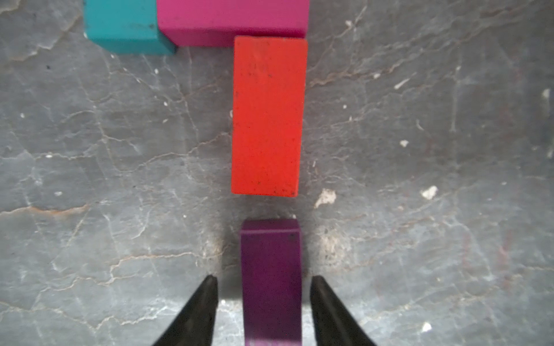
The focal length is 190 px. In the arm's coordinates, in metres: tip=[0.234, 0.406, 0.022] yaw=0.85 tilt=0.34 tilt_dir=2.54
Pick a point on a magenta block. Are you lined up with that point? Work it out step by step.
Magenta block: at (231, 21)
Where the gripper would land: (269, 284)
Gap right in the picture ≈ -0.015 m
Gap up in the picture ≈ 0.108 m
Picture right, in the arm's axes = (cos(yaw), sin(yaw)) = (cos(0.85), sin(0.85)) = (0.660, 0.751)
Picture up, in the arm's axes = (-sin(yaw), cos(yaw)) = (-0.751, 0.660)
Move = gap right · picture right + gap up · picture up = -0.015 · (0.660, 0.751) + 0.108 · (-0.751, 0.660) = (-0.091, 0.060) m
New position = tip + move = (0.234, 0.406) + (-0.091, 0.060) = (0.143, 0.466) m
Distance to move = √((-0.091)² + 0.060²) = 0.109 m
Lined up (within 0.02 m)? 0.109 ≥ 0.02, so no
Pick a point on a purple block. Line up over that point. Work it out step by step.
Purple block: at (270, 270)
Where the gripper would land: (269, 284)
Gap right in the picture ≈ 0.001 m
Gap up in the picture ≈ 0.011 m
Picture right, in the arm's axes = (cos(yaw), sin(yaw)) = (cos(0.85), sin(0.85)) = (0.660, 0.751)
Picture up, in the arm's axes = (-sin(yaw), cos(yaw)) = (-0.751, 0.660)
Move = gap right · picture right + gap up · picture up = 0.001 · (0.660, 0.751) + 0.011 · (-0.751, 0.660) = (-0.008, 0.008) m
New position = tip + move = (0.234, 0.406) + (-0.008, 0.008) = (0.226, 0.414) m
Distance to move = √((-0.008)² + 0.008²) = 0.011 m
Lined up to begin with (within 0.02 m)? 0.011 < 0.02, so yes
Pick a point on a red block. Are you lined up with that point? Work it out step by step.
Red block: at (266, 117)
Where the gripper would land: (269, 284)
Gap right in the picture ≈ -0.001 m
Gap up in the picture ≈ 0.074 m
Picture right, in the arm's axes = (cos(yaw), sin(yaw)) = (cos(0.85), sin(0.85)) = (0.660, 0.751)
Picture up, in the arm's axes = (-sin(yaw), cos(yaw)) = (-0.751, 0.660)
Move = gap right · picture right + gap up · picture up = -0.001 · (0.660, 0.751) + 0.074 · (-0.751, 0.660) = (-0.056, 0.048) m
New position = tip + move = (0.234, 0.406) + (-0.056, 0.048) = (0.178, 0.454) m
Distance to move = √((-0.056)² + 0.048²) = 0.074 m
Lined up (within 0.02 m)? 0.074 ≥ 0.02, so no
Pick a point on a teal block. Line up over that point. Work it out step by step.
Teal block: at (125, 27)
Where the gripper would land: (269, 284)
Gap right in the picture ≈ -0.058 m
Gap up in the picture ≈ 0.106 m
Picture right, in the arm's axes = (cos(yaw), sin(yaw)) = (cos(0.85), sin(0.85)) = (0.660, 0.751)
Picture up, in the arm's axes = (-sin(yaw), cos(yaw)) = (-0.751, 0.660)
Move = gap right · picture right + gap up · picture up = -0.058 · (0.660, 0.751) + 0.106 · (-0.751, 0.660) = (-0.118, 0.026) m
New position = tip + move = (0.234, 0.406) + (-0.118, 0.026) = (0.116, 0.432) m
Distance to move = √((-0.118)² + 0.026²) = 0.121 m
Lined up to begin with (within 0.02 m)? 0.121 ≥ 0.02, so no
